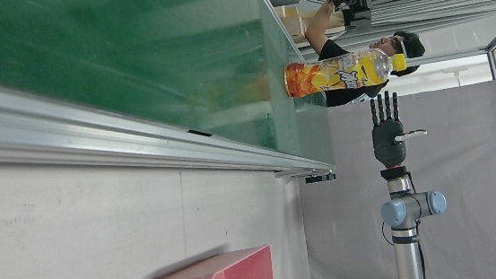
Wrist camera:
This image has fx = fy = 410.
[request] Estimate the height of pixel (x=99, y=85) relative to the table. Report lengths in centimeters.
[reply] Its height is 0.0 cm.
